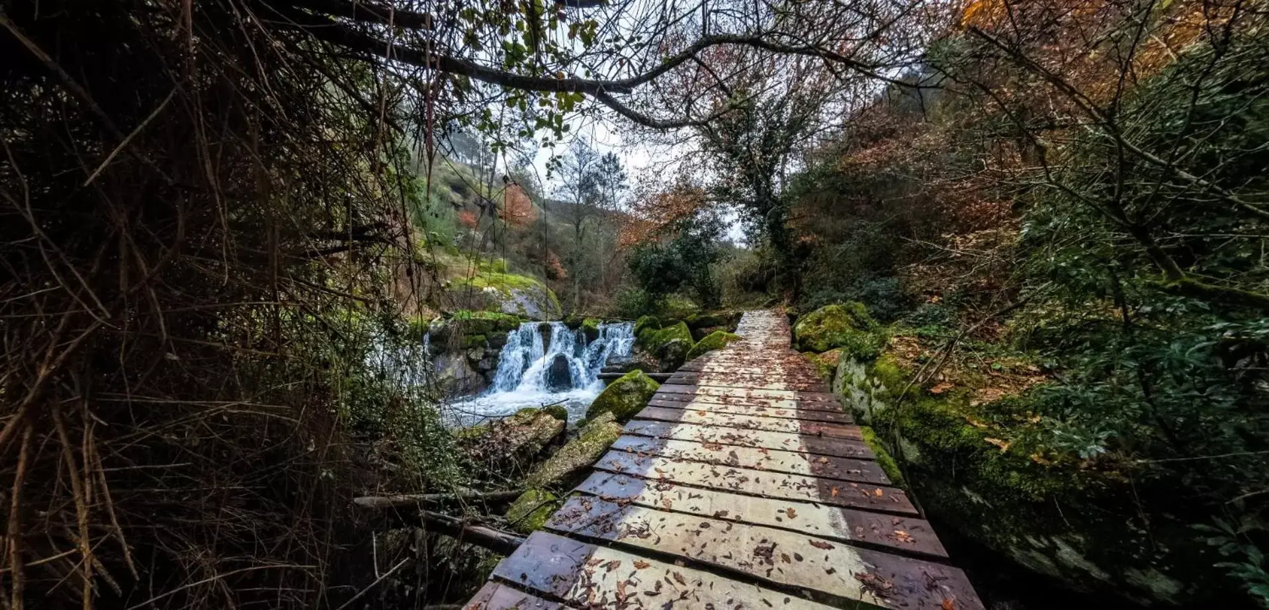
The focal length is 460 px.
Let me know the length of the rusty brown plank at (771, 513). A rough figure will do.
Answer:
About 1.5 m, I think.
Order the mossy rock at (510, 439) and the rusty brown plank at (771, 513) by distance to the camera: which is closest?
Answer:
The rusty brown plank is closer to the camera.
